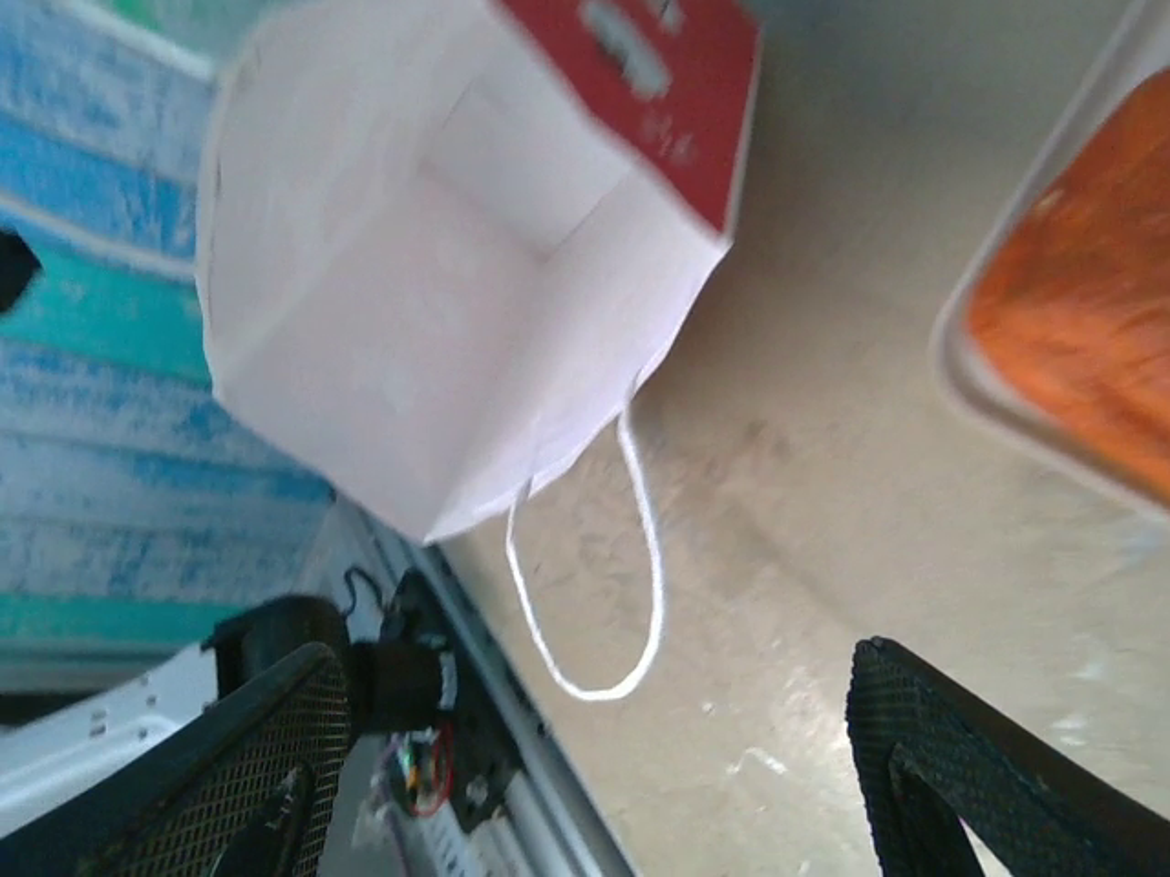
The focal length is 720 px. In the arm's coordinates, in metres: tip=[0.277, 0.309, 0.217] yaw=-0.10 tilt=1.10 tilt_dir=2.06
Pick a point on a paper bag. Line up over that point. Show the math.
Paper bag: pixel (468, 201)
Going straight down, the gripper lands at: (1088, 686)
Error right in the picture ≈ -0.268 m
Error up in the picture ≈ 0.306 m
Picture right, in the arm's axes = (cos(yaw), sin(yaw)) = (cos(-0.10), sin(-0.10)) = (0.995, -0.100)
Picture up, in the arm's axes = (-sin(yaw), cos(yaw)) = (0.100, 0.995)
Move = error right · picture right + error up · picture up = -0.268 · (0.995, -0.100) + 0.306 · (0.100, 0.995) = (-0.236, 0.331) m
New position = tip + move = (0.277, 0.309) + (-0.236, 0.331) = (0.041, 0.640) m
Length of the move = √((-0.236)² + 0.331²) = 0.407 m
Lined up before the move (within 0.02 m)? 0.407 ≥ 0.02, so no
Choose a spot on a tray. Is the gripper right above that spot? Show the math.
Tray: pixel (1136, 53)
Going straight down, the gripper lands at: (1088, 686)
Error right in the picture ≈ 0.061 m
Error up in the picture ≈ 0.209 m
Picture right, in the arm's axes = (cos(yaw), sin(yaw)) = (cos(-0.10), sin(-0.10)) = (0.995, -0.100)
Picture up, in the arm's axes = (-sin(yaw), cos(yaw)) = (0.100, 0.995)
Move = error right · picture right + error up · picture up = 0.061 · (0.995, -0.100) + 0.209 · (0.100, 0.995) = (0.082, 0.202) m
New position = tip + move = (0.277, 0.309) + (0.082, 0.202) = (0.359, 0.511) m
Length of the move = √(0.082² + 0.202²) = 0.218 m
Lined up (within 0.02 m)? 0.218 ≥ 0.02, so no
